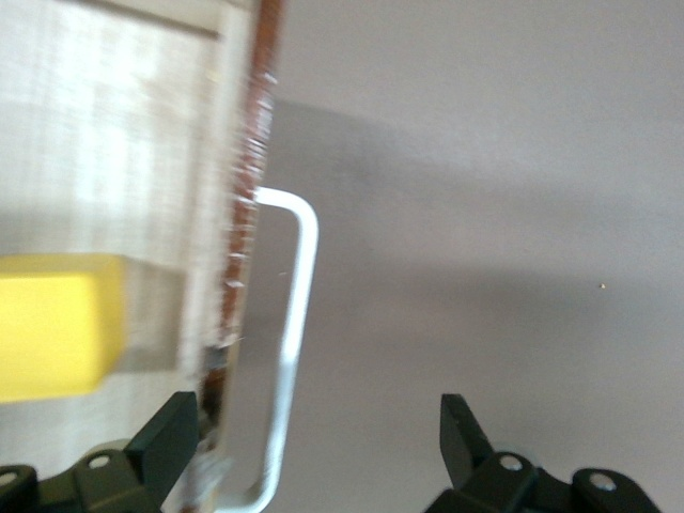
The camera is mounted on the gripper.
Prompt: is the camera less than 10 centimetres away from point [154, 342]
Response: Nope.

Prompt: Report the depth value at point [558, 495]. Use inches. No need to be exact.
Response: About 4 inches.

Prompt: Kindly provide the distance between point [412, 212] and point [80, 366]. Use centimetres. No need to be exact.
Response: About 27 centimetres.

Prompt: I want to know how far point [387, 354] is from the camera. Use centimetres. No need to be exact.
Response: About 37 centimetres.

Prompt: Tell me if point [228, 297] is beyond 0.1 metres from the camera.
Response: Yep.

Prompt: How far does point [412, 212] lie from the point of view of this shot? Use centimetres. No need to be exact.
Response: About 35 centimetres.

